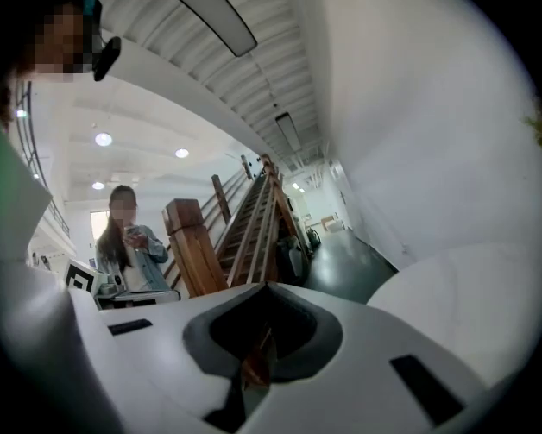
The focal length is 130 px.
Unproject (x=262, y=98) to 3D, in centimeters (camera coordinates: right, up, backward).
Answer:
(-10.2, 154.2, -135.6)

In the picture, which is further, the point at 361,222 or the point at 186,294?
the point at 361,222

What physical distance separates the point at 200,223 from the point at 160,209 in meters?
1.696

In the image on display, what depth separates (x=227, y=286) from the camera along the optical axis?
2.042ft

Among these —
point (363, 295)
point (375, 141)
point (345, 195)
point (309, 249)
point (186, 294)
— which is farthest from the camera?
point (309, 249)

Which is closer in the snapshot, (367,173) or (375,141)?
(375,141)

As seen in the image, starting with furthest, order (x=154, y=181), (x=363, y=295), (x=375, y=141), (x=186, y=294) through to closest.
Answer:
1. (x=154, y=181)
2. (x=186, y=294)
3. (x=363, y=295)
4. (x=375, y=141)

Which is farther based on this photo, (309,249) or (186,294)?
(309,249)

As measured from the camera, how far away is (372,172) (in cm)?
105.6

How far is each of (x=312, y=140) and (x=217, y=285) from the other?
3175 millimetres

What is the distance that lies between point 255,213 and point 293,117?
5.977 feet

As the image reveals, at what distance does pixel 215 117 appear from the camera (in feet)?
3.974

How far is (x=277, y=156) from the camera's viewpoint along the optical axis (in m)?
3.078

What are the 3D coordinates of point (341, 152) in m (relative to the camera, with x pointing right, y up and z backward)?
(1.042, 0.961, -1.686)

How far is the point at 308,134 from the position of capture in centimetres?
248.5

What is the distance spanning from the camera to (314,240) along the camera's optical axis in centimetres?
334.0

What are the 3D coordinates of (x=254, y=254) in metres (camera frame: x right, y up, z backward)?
(-0.148, -0.327, -1.112)

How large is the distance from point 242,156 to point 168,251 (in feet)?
14.223

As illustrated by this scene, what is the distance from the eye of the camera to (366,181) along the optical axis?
1.268 metres

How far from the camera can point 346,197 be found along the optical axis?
2445mm

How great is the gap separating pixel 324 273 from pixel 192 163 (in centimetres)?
342.4

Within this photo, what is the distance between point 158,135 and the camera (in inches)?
67.05

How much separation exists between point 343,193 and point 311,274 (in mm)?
1798
